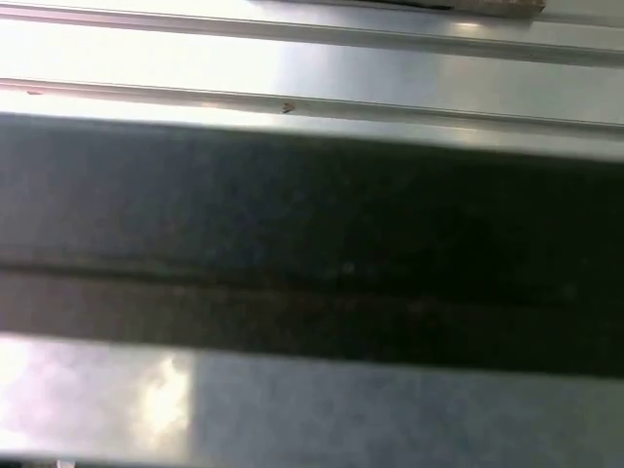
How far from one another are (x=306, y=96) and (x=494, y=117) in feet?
0.325

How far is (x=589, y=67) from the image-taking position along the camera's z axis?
7.98 inches

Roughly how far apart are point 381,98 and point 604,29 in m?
0.126

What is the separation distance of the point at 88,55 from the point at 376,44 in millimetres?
151

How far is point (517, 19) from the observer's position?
8.01 inches

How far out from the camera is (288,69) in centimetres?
20.1

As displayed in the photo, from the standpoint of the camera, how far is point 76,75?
0.651ft

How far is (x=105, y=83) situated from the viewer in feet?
0.651

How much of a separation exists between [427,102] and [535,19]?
0.246 ft

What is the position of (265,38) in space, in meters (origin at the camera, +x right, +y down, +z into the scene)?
(-0.023, -0.105, 0.201)

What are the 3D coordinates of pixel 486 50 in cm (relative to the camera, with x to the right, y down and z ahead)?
(9.3, -9.9, 20.2)

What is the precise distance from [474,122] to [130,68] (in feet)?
0.595

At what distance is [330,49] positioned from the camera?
0.661 ft

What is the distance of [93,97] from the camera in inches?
7.89

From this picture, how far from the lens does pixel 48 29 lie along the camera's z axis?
20.0 centimetres

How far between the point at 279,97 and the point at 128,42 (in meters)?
0.084

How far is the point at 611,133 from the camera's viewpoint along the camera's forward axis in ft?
0.665

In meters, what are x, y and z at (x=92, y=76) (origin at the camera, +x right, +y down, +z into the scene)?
(-0.113, -0.084, 0.199)
